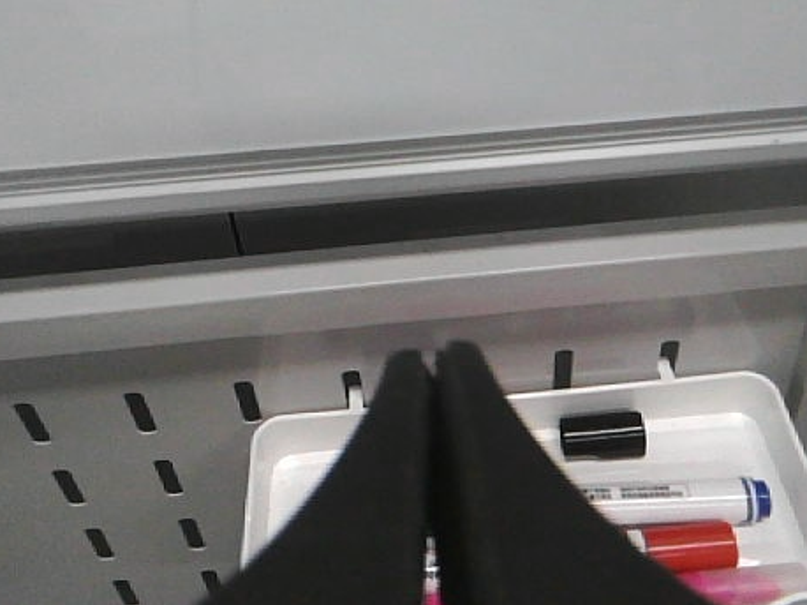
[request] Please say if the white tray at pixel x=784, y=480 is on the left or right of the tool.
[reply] right
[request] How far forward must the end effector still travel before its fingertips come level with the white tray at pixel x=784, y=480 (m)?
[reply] 0.186 metres
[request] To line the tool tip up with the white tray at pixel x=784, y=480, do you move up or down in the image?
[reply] down
